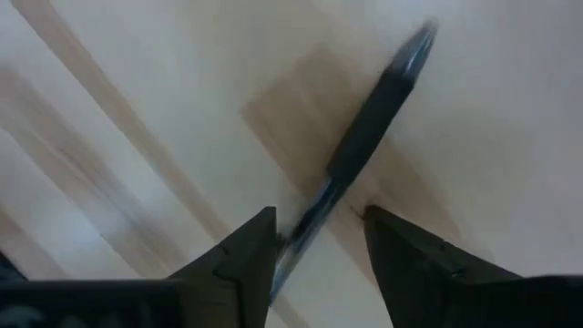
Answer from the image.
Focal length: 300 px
Tell me whether the spot at <309, 118> is closer to the camera than the spot at <263, 235>. Write 1 for yes and 0 for no.
0
Tell me whether the spot at <505, 304> is closer to the camera than the black pen at pixel <365, 149>. Write 1 for yes and 0 for no.
1
Tell me whether the spot at <444, 129> is closer to the camera than the spot at <174, 178>. Write 1 for yes and 0 for no.
1
I'd like to know the distance between the black pen at pixel <365, 149> and the spot at <174, 178>. Roughly is fine.
8 centimetres
the camera and the tabletop at pixel <137, 108> more than 6 centimetres apart? Write 1 for yes and 0 for no.
1
distance camera the spot at <530, 259>
Roughly is fine.
11 centimetres
